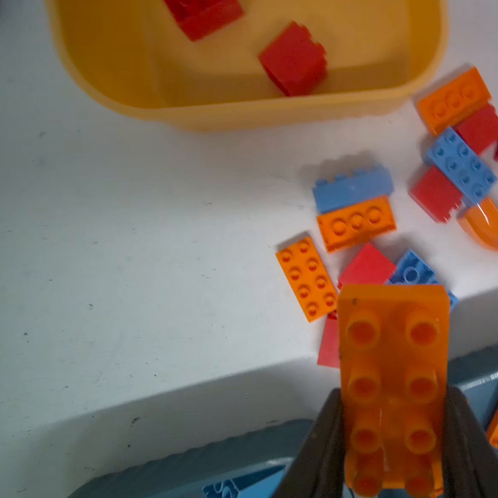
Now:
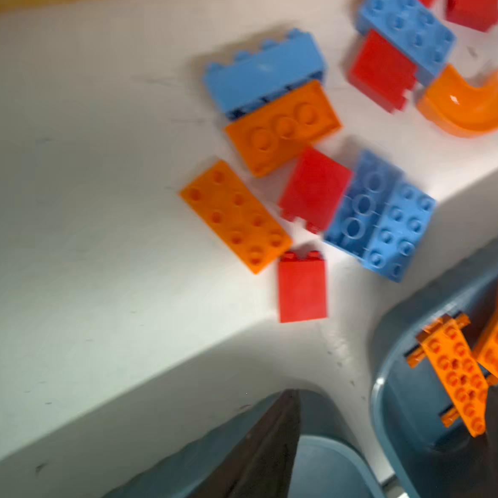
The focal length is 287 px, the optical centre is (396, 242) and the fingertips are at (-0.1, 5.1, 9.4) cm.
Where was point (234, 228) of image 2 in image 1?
[304, 286]
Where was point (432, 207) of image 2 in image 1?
[453, 302]
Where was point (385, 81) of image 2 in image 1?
[436, 202]
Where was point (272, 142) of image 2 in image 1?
[346, 230]
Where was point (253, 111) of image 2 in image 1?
[338, 209]
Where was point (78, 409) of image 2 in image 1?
[171, 385]
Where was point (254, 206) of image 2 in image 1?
[321, 273]
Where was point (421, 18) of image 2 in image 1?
[471, 164]
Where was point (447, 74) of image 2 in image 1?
[485, 204]
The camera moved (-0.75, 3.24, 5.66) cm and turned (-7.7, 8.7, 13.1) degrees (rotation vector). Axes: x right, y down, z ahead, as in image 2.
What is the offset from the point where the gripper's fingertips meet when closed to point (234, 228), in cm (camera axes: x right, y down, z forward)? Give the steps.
Same point in image 1: (304, 286)
Lens distortion: small, but non-square pixels can throw off triangulation
Depth: about 18.0 cm
Right of the camera = (x - centre x) * depth / focal length = (234 - 396) * 18.0 / 287 = -10.2 cm
Down from the camera = (y - centre y) * depth / focal length = (228 - 242) * 18.0 / 287 = -0.9 cm
Offset = (right, down, depth) - fingertips = (-10.2, -0.9, 18.0) - (-0.1, 5.1, 9.4) = (-10.1, -6.0, 8.6) cm
Between the fingers? no
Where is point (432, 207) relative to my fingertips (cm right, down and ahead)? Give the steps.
Same point in image 1: (453, 302)
Lens distortion: small, but non-square pixels can throw off triangulation
Depth: about 20.6 cm
Right of the camera: about 2.5 cm
Down from the camera: about -2.3 cm
Offset = (right, down, depth) - fingertips = (2.5, -2.3, 20.6) - (-0.1, 5.1, 9.4) = (2.6, -7.4, 11.2) cm
Between the fingers? no
